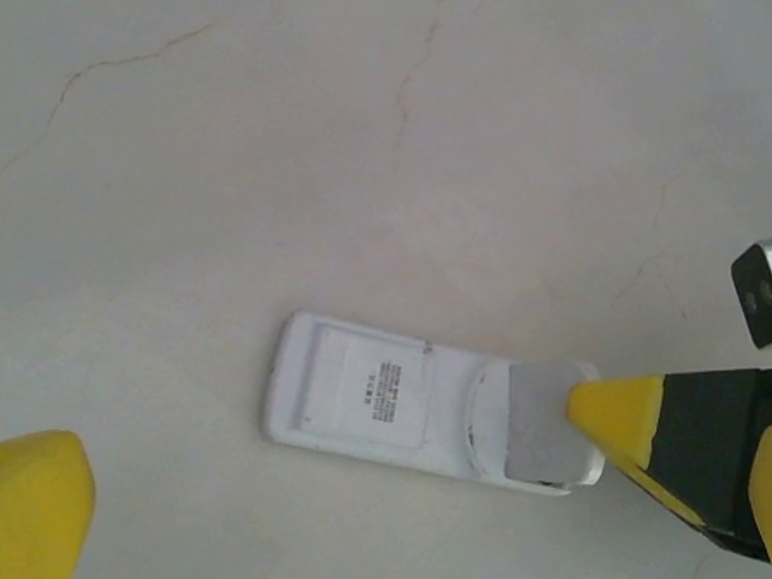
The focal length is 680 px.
<question>To line up with the remote control at x=371, y=393, should the gripper sidestep left or right?
Options: right | left</question>
<answer>left</answer>
<question>With the remote control at x=371, y=393 as the goal, is the required motion of the cover at x=541, y=424 to the left or to the right in the image?
Options: left | right</question>
<answer>left</answer>
<question>Does forward motion of 33 cm put the gripper's fingertips on the far side of the point level with the remote control at x=371, y=393?
Options: No | Yes</question>
<answer>Yes</answer>
